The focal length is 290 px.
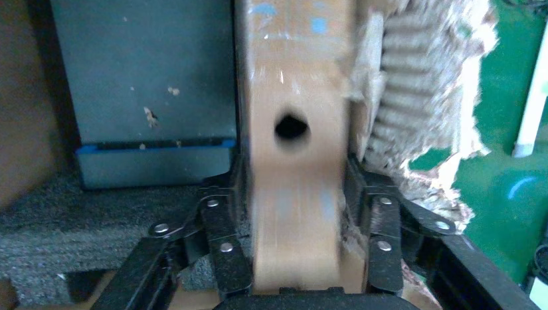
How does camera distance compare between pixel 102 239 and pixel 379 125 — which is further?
pixel 102 239

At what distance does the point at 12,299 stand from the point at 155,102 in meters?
0.205

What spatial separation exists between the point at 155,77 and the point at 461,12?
233 millimetres

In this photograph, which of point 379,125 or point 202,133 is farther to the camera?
point 202,133

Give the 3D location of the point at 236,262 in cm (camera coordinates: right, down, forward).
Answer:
(-1.1, 3.2, 8.6)

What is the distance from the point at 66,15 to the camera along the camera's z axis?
236 mm

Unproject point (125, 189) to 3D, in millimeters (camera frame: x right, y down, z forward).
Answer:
(-146, 34, 284)

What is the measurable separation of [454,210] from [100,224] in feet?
0.818

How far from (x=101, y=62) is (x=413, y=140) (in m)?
0.254

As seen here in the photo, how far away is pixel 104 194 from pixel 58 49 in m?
0.132

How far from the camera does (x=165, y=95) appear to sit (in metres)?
0.267

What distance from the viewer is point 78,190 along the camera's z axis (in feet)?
0.924

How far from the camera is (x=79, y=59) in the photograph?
0.810ft

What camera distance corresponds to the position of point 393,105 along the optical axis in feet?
0.441

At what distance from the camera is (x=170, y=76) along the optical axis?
10.29 inches

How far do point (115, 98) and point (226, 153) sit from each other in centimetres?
11.1

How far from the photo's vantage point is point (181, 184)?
291 millimetres

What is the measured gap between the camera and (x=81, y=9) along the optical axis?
0.235 metres

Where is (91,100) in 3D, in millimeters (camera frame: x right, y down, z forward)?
(-162, -49, 259)

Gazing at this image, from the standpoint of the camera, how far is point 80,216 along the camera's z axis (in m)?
0.244
